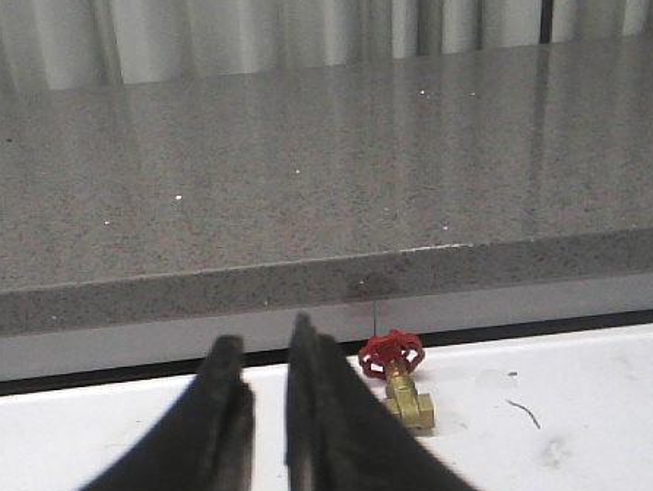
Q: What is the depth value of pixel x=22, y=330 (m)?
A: 0.564 m
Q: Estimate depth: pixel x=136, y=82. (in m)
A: 1.111 m
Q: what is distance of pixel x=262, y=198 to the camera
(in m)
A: 0.683 m
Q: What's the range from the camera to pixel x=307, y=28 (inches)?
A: 43.6 in
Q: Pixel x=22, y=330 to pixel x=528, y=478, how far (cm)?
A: 39.1 cm
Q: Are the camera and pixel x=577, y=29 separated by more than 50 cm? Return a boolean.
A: True
